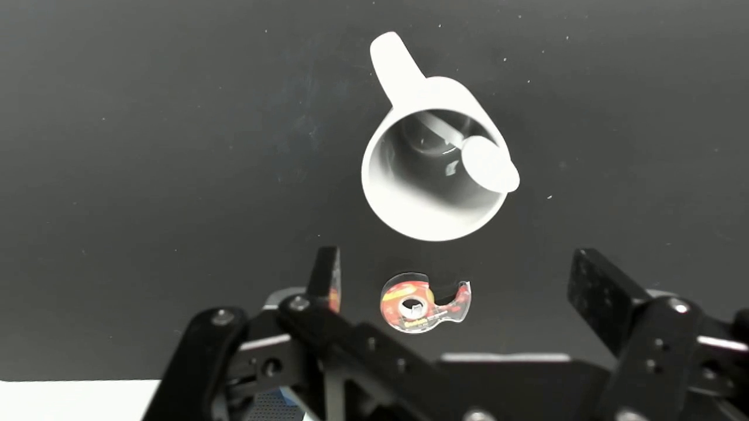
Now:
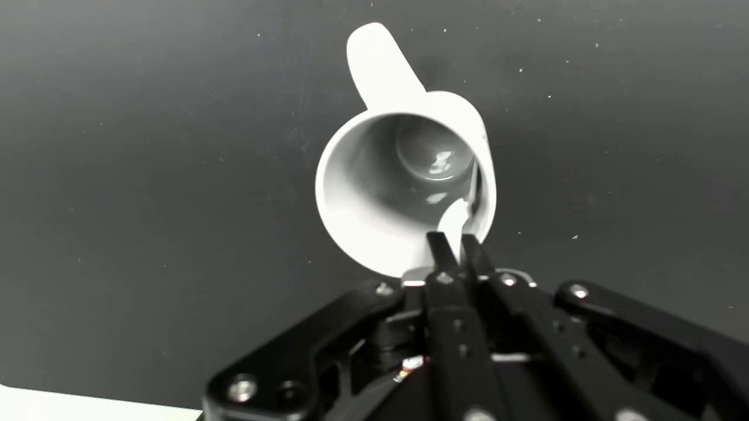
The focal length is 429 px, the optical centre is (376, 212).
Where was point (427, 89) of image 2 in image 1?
[426, 75]
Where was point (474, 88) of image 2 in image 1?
[465, 75]
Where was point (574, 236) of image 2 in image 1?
[549, 196]
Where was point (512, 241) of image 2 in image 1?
hidden
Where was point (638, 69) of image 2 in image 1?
[600, 57]
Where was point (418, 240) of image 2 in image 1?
[434, 210]
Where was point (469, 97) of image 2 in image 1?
[463, 81]
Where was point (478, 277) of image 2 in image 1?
on the gripper
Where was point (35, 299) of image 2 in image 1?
[36, 293]
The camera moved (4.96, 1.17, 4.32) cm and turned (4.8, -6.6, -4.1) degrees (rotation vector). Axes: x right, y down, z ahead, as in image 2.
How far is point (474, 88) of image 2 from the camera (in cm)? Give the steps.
In image 1: (465, 75)
Lens distortion: small
With the camera's turn undone = (465, 75) rotated by (-4.8, 6.6, 4.1) degrees = (524, 118)
Disparity in x = 524 - 474 = 50 px
Pixels from centre = 524 - 376 = 148 px
Depth = (focal length × move right - pixels from centre × move ahead) / disparity = (429 × 4.96 - 148 × 4.32) / 50 = (2127.84 - 639.36) / 50 = 1488.48 / 50 = 29.8 cm
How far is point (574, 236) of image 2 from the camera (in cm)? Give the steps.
In image 1: (549, 196)
Lens distortion: small
With the camera's turn undone = (549, 196) rotated by (-4.8, 6.6, 4.1) degrees = (609, 247)
Disparity in x = 609 - 574 = 35 px
Pixels from centre = 609 - 376 = 233 px
Depth = (focal length × move right - pixels from centre × move ahead) / disparity = (429 × 4.96 - 233 × 4.32) / 35 = (2127.84 - 1006.56) / 35 = 1121.28 / 35 = 32.0 cm
